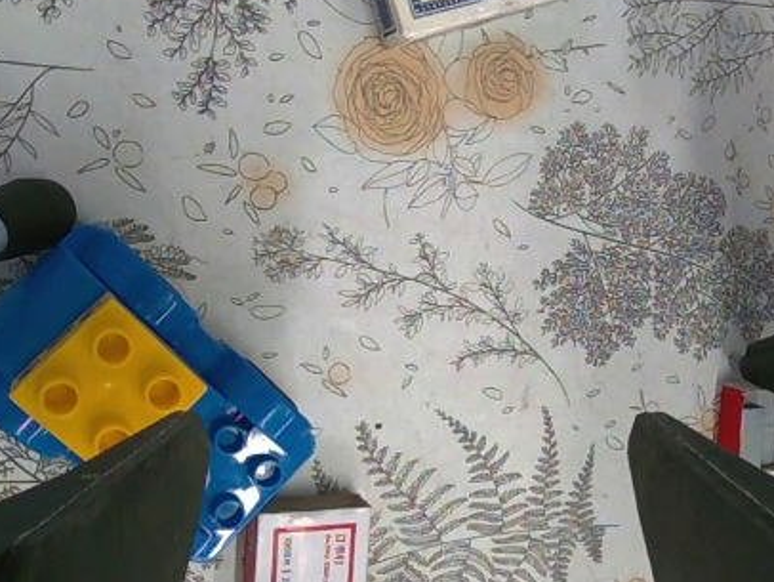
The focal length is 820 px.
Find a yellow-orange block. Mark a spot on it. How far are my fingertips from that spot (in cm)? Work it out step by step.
Where the fingertips would meet: pixel (422, 419), depth ≈ 14.9 cm
Yellow-orange block: pixel (107, 382), depth ≈ 18.9 cm
Forward = object depth - fingertip depth = 18.9 - 14.9 = 4.0 cm
Right of the fingertips ≈ -7.4 cm
Down from the fingertips ≈ -0.3 cm
Distance = sqrt(forward^2 + right^2 + down^2) = sqrt(4.0^2 + (-7.4)^2 + (-0.3)^2) = 8.4 cm
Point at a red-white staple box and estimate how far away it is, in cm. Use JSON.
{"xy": [304, 540], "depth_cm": 25.8}
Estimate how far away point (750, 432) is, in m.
0.348
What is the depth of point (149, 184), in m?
0.242
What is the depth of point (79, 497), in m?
0.099
